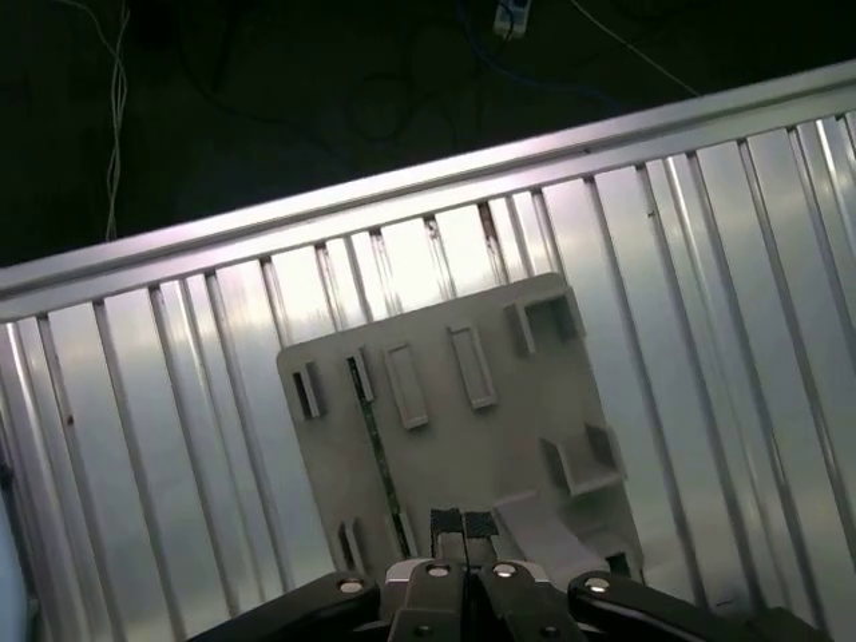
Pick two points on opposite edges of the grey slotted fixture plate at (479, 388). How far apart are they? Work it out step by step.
Physical size ≈ 20.5 cm
Opposite edges: (317, 501), (604, 420)
Size in the image = √((604 − 317)² + (501 − 420)²) = 298 px
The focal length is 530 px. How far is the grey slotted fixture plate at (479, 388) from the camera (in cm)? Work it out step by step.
Depth = focal length × physical size / size in the image = 530 × 20.5 / 298 = 36.5 cm
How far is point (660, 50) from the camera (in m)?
1.24
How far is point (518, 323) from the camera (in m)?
0.34
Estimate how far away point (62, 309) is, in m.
0.37
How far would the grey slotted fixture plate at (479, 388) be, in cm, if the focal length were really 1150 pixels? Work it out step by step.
Depth = focal length × physical size / size in the image = 1150 × 20.5 / 298 = 79.1 cm
